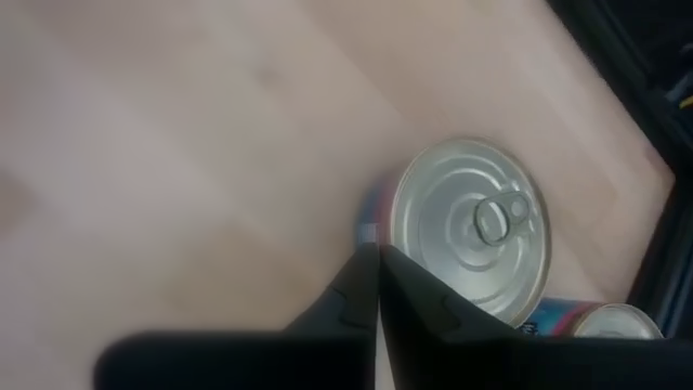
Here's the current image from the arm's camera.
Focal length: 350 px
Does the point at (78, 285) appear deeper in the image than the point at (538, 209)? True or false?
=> false
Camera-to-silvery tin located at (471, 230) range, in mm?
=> 163 mm
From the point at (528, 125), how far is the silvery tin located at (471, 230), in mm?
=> 110 mm
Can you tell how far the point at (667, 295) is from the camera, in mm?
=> 245 mm
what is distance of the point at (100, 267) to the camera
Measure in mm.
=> 130 mm
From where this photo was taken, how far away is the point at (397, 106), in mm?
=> 191 mm
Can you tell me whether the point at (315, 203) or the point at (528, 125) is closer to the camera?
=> the point at (315, 203)
